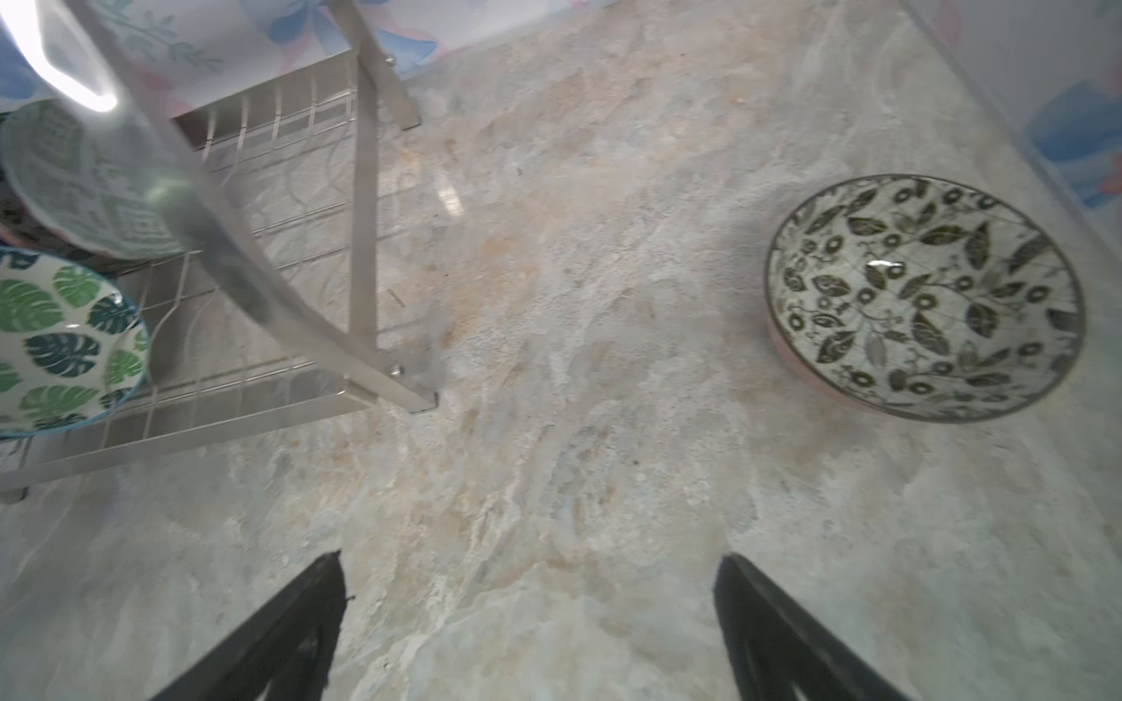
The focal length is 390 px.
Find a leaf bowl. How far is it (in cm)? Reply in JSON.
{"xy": [72, 327], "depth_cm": 31.3}
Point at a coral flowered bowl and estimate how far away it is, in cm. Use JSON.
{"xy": [925, 300], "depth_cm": 21.1}
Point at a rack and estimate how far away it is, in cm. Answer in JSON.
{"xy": [251, 305], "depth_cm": 15.4}
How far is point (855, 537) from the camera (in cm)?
19.8
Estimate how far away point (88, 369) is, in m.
0.313
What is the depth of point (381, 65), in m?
0.324
